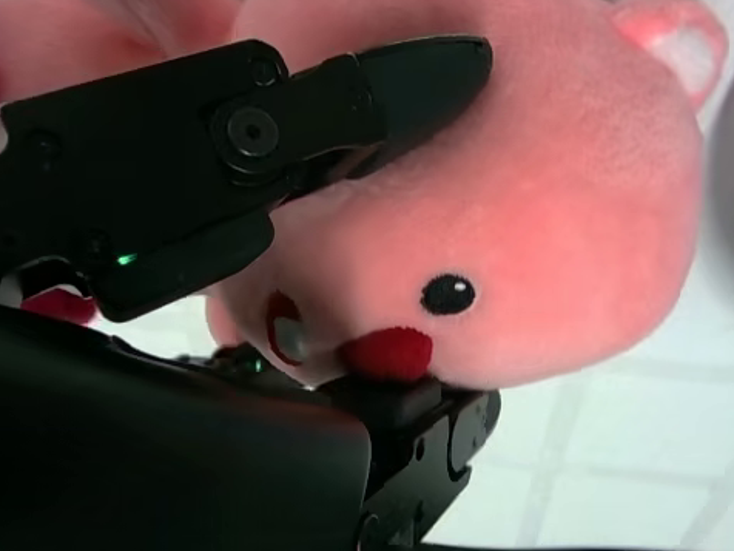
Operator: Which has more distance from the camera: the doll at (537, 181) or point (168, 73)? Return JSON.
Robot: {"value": "doll at (537, 181)"}
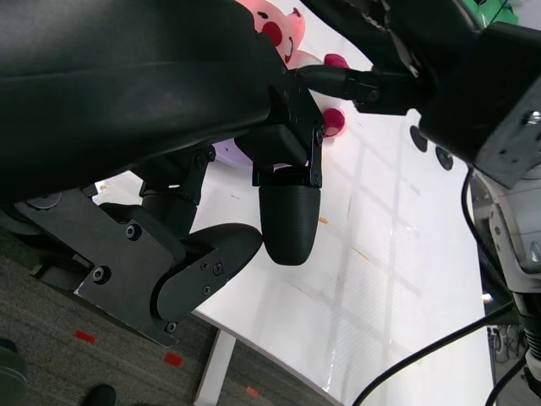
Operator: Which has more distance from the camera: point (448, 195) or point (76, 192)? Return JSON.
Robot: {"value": "point (448, 195)"}
